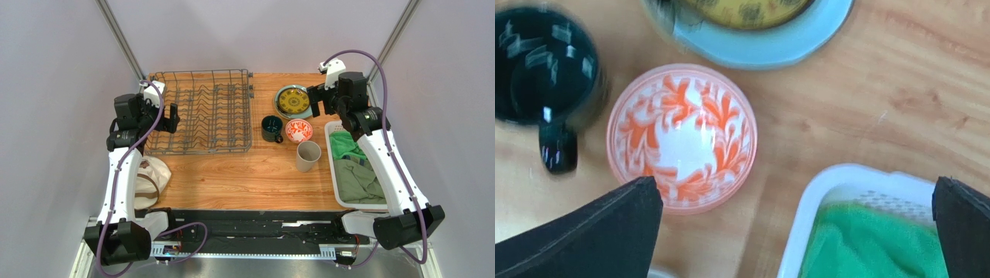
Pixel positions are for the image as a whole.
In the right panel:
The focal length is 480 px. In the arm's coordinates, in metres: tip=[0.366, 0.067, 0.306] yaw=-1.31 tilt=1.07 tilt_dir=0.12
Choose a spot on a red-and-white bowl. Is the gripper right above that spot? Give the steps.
Red-and-white bowl: pixel (682, 136)
Spot straight below the gripper: (719, 207)
Gap right in the image ≈ -0.035 m
Gap up in the image ≈ 0.060 m
Image right, in the arm's axes = (cos(yaw), sin(yaw)) = (cos(-1.31), sin(-1.31)) = (0.258, -0.966)
Image up, in the arm's axes = (-sin(yaw), cos(yaw)) = (0.966, 0.258)
Move = gap right · image right + gap up · image up = -0.035 · (0.258, -0.966) + 0.060 · (0.966, 0.258) = (0.049, 0.049) m
Target = tip + move = (0.366, 0.067) + (0.049, 0.049) = (0.415, 0.116) m
Distance to move = √(0.049² + 0.049²) = 0.069 m
Lined up (within 0.02 m)? 0.069 ≥ 0.02, so no
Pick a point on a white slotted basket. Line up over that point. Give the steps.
White slotted basket: pixel (805, 225)
Spot straight below the gripper: (719, 207)
Gap right in the image ≈ 0.051 m
Gap up in the image ≈ -0.015 m
Image right, in the arm's axes = (cos(yaw), sin(yaw)) = (cos(-1.31), sin(-1.31)) = (0.258, -0.966)
Image up, in the arm's axes = (-sin(yaw), cos(yaw)) = (0.966, 0.258)
Move = gap right · image right + gap up · image up = 0.051 · (0.258, -0.966) + (-0.015) · (0.966, 0.258) = (-0.001, -0.053) m
Target = tip + move = (0.366, 0.067) + (-0.001, -0.053) = (0.365, 0.014) m
Distance to move = √((-0.001)² + (-0.053)²) = 0.053 m
Already lined up (within 0.02 m)? 0.053 ≥ 0.02, so no
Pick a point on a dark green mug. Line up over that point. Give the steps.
Dark green mug: pixel (529, 69)
Spot straight below the gripper: (719, 207)
Gap right in the image ≈ -0.161 m
Gap up in the image ≈ 0.112 m
Image right, in the arm's axes = (cos(yaw), sin(yaw)) = (cos(-1.31), sin(-1.31)) = (0.258, -0.966)
Image up, in the arm's axes = (-sin(yaw), cos(yaw)) = (0.966, 0.258)
Move = gap right · image right + gap up · image up = -0.161 · (0.258, -0.966) + 0.112 · (0.966, 0.258) = (0.067, 0.184) m
Target = tip + move = (0.366, 0.067) + (0.067, 0.184) = (0.433, 0.251) m
Distance to move = √(0.067² + 0.184²) = 0.196 m
Already lined up (within 0.02 m)? 0.196 ≥ 0.02, so no
